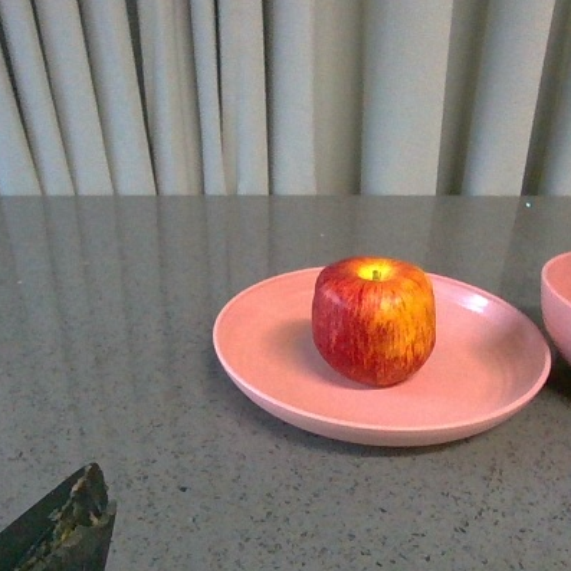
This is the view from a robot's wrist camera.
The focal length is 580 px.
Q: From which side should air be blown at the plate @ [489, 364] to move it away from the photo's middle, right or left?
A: Left
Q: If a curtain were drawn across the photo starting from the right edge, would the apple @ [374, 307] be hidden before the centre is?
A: Yes
